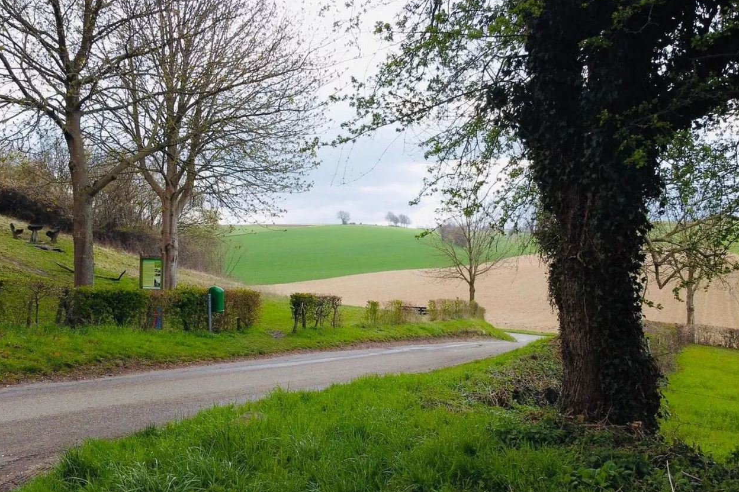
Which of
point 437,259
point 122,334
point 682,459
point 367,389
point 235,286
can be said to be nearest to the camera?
point 682,459

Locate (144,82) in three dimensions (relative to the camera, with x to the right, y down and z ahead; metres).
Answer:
(-6.41, -4.63, 14.52)

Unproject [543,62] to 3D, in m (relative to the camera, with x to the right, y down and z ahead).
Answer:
(1.91, -2.03, 5.97)

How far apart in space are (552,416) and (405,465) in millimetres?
2046

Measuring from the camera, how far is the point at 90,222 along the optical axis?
1402 cm

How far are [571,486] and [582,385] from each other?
211 cm

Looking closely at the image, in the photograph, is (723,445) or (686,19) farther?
(723,445)

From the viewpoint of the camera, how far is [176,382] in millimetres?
8834

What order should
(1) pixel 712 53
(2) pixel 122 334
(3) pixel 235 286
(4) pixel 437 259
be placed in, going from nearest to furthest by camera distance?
(1) pixel 712 53, (2) pixel 122 334, (3) pixel 235 286, (4) pixel 437 259

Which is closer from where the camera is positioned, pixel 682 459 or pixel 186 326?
pixel 682 459

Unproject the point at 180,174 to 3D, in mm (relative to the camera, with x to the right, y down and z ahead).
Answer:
(-6527, -2454, 17564)

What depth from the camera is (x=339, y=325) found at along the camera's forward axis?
18292 mm

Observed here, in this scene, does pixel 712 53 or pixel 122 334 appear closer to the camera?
pixel 712 53

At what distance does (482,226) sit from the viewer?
29251mm

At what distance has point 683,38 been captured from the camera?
5686 millimetres

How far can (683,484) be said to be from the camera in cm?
379

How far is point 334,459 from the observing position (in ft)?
13.6

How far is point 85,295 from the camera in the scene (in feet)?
37.5

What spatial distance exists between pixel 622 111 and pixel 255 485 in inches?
193

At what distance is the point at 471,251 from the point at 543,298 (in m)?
15.0

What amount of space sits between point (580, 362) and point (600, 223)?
152cm

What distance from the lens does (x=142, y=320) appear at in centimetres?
1252

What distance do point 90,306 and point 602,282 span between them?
1072 cm
